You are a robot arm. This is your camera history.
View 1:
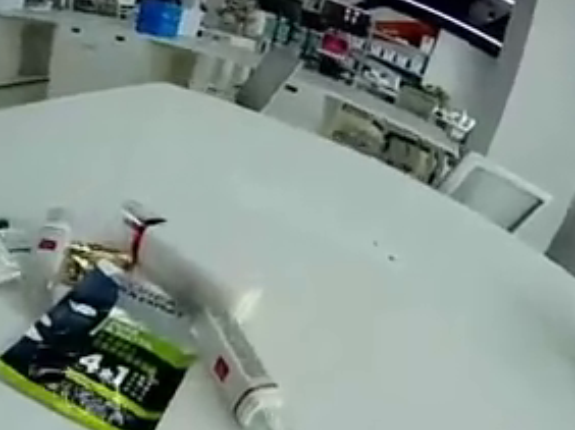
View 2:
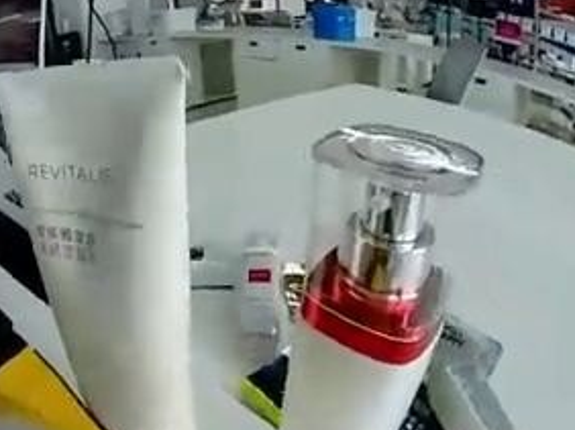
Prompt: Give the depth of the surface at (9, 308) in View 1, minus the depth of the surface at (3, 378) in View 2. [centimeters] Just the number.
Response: 16.0

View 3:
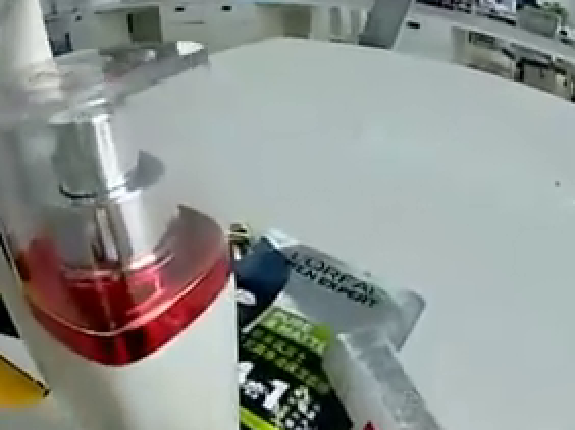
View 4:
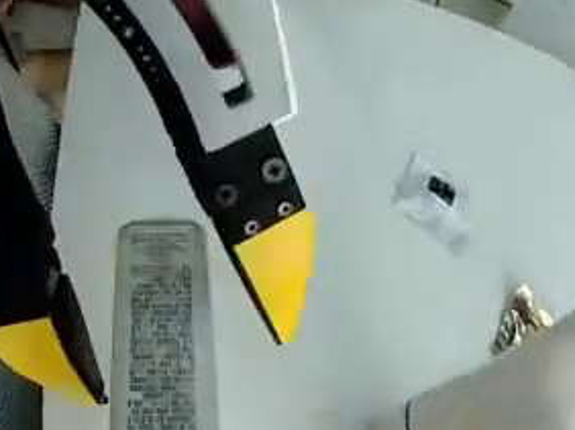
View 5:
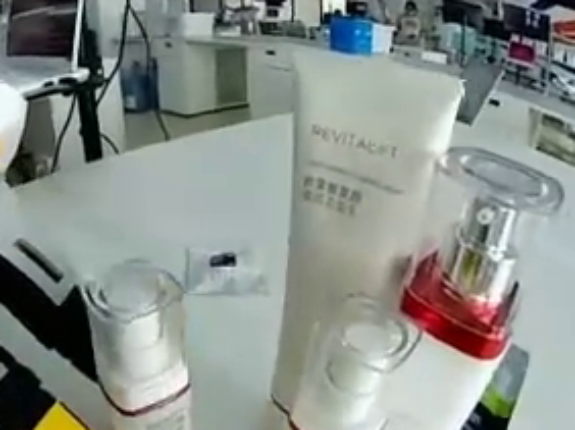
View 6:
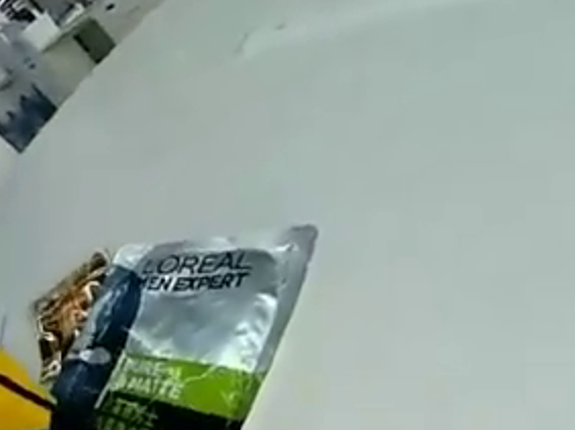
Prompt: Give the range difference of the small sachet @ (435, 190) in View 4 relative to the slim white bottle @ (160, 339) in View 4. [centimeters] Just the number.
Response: 20.0

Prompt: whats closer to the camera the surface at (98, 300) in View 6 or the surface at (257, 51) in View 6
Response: surface at (98, 300) in View 6

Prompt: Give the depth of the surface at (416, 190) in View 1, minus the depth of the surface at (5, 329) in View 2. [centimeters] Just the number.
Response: 89.1

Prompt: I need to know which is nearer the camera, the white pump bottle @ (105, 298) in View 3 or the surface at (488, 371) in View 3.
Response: white pump bottle @ (105, 298) in View 3

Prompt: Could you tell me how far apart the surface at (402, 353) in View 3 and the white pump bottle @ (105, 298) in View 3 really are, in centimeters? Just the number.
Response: 19.0

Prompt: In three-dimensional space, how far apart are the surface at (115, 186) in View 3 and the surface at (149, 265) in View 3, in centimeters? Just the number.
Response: 1.5

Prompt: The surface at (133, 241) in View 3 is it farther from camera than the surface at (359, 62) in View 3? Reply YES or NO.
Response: NO

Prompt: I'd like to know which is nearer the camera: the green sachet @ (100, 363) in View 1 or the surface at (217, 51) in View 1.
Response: green sachet @ (100, 363) in View 1

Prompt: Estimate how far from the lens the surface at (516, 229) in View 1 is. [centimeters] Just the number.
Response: 132.7

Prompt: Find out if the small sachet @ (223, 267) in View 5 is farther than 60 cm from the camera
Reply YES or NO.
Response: NO

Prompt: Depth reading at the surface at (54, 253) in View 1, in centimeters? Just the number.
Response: 30.6

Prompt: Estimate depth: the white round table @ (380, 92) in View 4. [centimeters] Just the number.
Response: 35.6

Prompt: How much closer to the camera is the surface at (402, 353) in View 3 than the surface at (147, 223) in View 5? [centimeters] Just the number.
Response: 19.3

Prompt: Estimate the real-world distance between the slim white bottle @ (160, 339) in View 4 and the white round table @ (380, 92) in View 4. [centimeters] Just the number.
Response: 30.8

